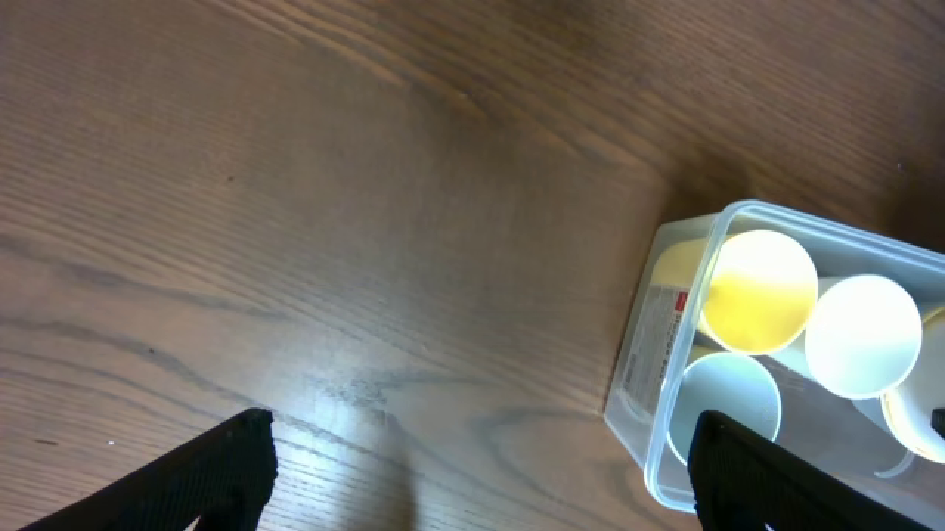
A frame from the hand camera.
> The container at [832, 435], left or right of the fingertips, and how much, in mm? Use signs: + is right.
300
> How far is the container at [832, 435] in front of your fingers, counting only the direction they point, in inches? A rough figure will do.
9
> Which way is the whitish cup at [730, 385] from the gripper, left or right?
right
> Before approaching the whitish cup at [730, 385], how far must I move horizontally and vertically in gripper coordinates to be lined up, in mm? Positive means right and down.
159, 126
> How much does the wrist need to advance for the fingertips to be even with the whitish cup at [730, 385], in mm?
165
